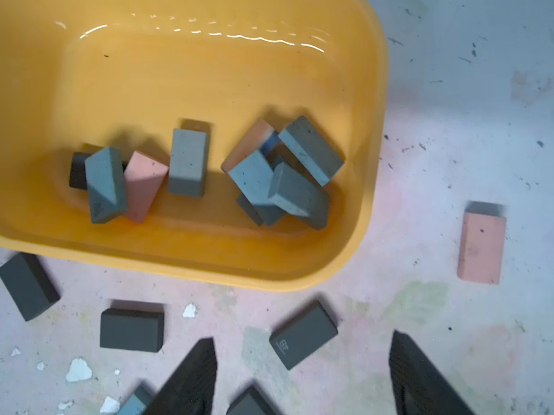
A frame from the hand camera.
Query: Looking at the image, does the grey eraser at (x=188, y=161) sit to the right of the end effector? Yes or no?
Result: no
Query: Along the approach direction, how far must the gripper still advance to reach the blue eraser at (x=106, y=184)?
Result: Approximately 0.118 meters.
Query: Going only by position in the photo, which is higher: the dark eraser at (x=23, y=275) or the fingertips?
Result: The dark eraser at (x=23, y=275) is higher in the photo.
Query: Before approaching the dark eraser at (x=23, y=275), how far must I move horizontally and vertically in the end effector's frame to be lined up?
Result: Move 0.208 meters left and 0.083 meters down.
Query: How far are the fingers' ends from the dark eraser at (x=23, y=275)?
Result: roughly 0.250 meters
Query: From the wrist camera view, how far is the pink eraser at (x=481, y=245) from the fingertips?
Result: About 0.176 meters straight-line.
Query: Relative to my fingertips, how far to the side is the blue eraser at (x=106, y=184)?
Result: Roughly 0.128 meters left.
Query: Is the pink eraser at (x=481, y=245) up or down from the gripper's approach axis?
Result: It's down in the gripper's frame.
